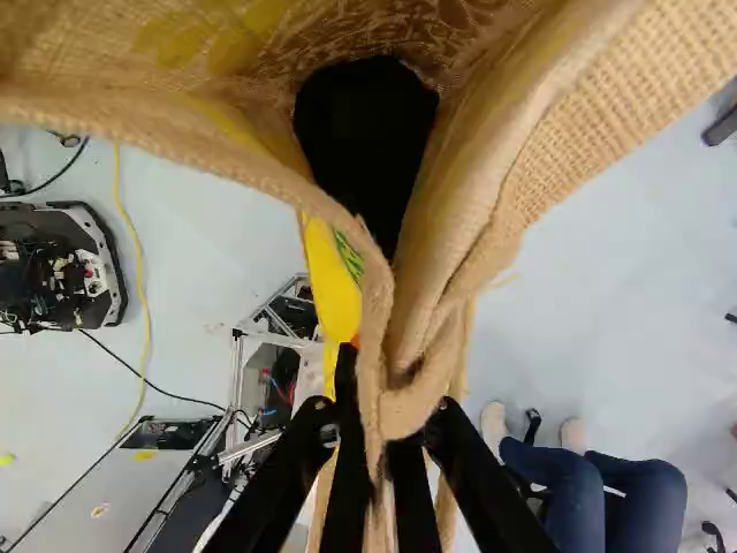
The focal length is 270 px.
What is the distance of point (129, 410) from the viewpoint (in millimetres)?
1460

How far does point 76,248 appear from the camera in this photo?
1042 mm

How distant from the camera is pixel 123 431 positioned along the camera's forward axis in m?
1.511

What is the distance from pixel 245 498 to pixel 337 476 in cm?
3.0

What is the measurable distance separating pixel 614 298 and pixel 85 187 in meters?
2.254

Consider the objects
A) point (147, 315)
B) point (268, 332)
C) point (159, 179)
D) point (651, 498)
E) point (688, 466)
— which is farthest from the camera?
point (688, 466)

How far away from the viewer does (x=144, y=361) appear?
1.351 m

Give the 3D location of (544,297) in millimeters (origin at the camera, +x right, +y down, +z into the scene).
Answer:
(715, 42, 1186)

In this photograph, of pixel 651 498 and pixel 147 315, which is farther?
pixel 147 315

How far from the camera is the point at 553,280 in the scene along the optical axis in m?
1.161

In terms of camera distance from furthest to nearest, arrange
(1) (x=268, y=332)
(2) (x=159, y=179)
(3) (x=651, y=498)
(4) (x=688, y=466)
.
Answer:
(4) (x=688, y=466) → (2) (x=159, y=179) → (3) (x=651, y=498) → (1) (x=268, y=332)

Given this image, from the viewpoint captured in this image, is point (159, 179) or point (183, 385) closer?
point (159, 179)

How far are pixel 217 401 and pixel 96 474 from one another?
517 mm

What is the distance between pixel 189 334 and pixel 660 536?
190.0 cm

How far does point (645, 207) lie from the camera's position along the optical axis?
1059 millimetres

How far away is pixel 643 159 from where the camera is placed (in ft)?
3.282

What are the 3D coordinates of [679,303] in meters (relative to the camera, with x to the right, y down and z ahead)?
(1.328, 0.068, 1.179)

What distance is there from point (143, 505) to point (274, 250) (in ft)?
3.470

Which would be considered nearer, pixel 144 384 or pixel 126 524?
pixel 126 524

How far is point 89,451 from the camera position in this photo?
1.575 m

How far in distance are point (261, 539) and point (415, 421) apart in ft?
0.207

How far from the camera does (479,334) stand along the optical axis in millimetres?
1243

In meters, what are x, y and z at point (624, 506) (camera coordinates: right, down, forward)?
(0.842, 0.747, 0.907)
